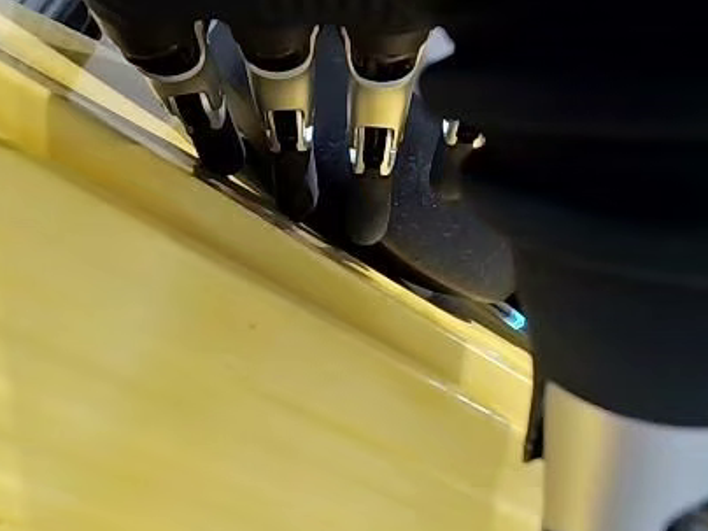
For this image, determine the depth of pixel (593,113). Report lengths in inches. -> Maybe 2.1 inches.
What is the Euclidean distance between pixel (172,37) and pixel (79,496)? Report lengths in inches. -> They're about 3.5 inches apart.
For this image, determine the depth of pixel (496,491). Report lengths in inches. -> Somewhere near 4.5 inches.
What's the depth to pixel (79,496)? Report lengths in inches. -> Roughly 3.6 inches from the viewpoint.
